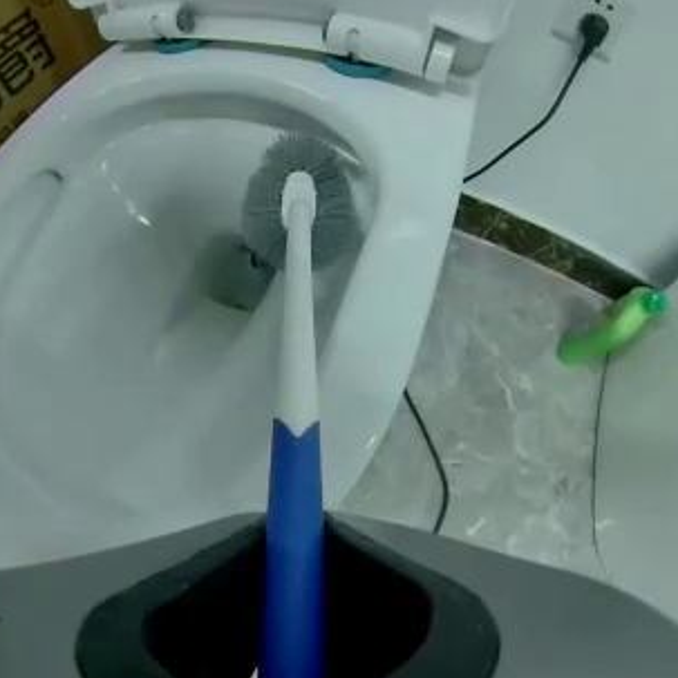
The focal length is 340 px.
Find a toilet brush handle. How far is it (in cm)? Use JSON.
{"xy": [292, 455], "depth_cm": 10.6}
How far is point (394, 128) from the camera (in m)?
0.192
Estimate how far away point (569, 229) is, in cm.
50.0
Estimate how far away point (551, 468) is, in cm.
47.5
